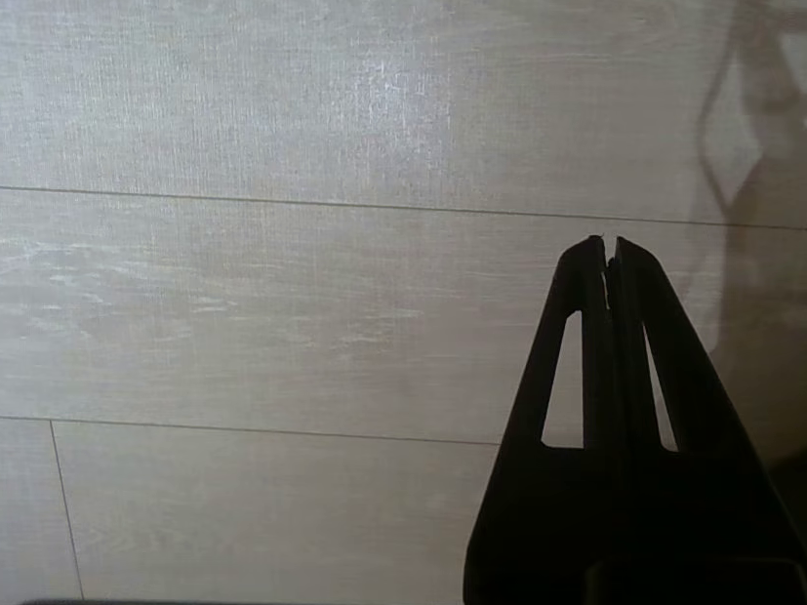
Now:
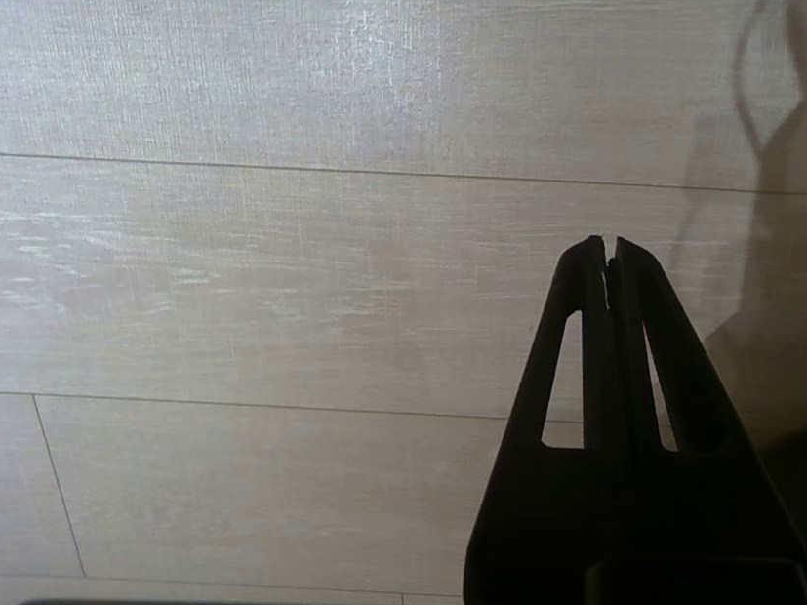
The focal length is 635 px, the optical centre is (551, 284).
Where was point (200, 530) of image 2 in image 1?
[203, 559]
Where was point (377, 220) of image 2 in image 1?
[387, 251]
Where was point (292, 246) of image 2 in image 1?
[307, 276]
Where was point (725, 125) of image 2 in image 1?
[709, 164]
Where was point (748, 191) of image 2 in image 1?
[732, 225]
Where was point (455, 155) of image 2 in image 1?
[461, 191]
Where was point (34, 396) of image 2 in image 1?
[51, 422]
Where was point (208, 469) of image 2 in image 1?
[214, 496]
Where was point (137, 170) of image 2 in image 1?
[166, 204]
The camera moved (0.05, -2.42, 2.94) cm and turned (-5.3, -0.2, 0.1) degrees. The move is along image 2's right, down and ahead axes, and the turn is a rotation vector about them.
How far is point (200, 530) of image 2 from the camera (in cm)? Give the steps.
In image 1: (203, 559)
Lens distortion: small
With the camera's turn undone = (203, 559) rotated by (5.3, 0.2, -0.1) degrees = (218, 492)
Disparity in y = 492 - 530 = -38 px
Pixels from centre = 492 - 284 = 208 px
Depth = (focal length * move down - pixels from centre * move ahead) / disparity = (635 * (-2.42) - 208 * 2.94) / (-38) = (-1536.7 - 611.52) / (-38) = -2148.22 / (-38) = 56.5 cm
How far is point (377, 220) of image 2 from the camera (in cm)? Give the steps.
In image 1: (387, 251)
Lens distortion: small
With the camera's turn undone = (387, 251) rotated by (5.3, 0.2, -0.1) degrees = (388, 192)
Disparity in y = 192 - 220 = -28 px
Pixels from centre = 192 - 284 = -92 px
Depth = (focal length * move down - pixels from centre * move ahead) / disparity = (635 * (-2.42) - (-92) * 2.94) / (-28) = (-1536.7 - (-270.48)) / (-28) = -1266.22 / (-28) = 45.2 cm
